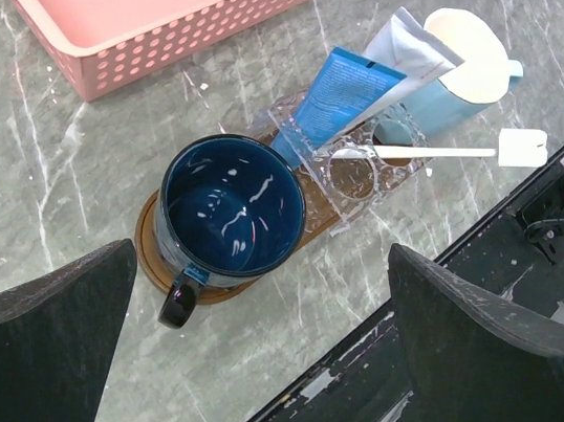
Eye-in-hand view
Question: To touch the glossy dark blue mug at (229,220) and then the pale blue mug at (438,110), should the gripper travel to the right or left?
A: left
B: right
Answer: B

Question: Would a rule saying the gripper must be to the left of the pale blue mug at (438,110), in the camera's view, be satisfied?
A: no
B: yes
Answer: B

Question: With y measured upward from the image's bottom edge, is the y of the pale blue mug at (438,110) greater than the y of the glossy dark blue mug at (229,220)?
A: yes
B: no
Answer: A

Question: Which of the glossy dark blue mug at (229,220) or the pale blue mug at (438,110) has the larger y coordinate if y increases downward in the image?
A: the glossy dark blue mug
B: the pale blue mug
Answer: A

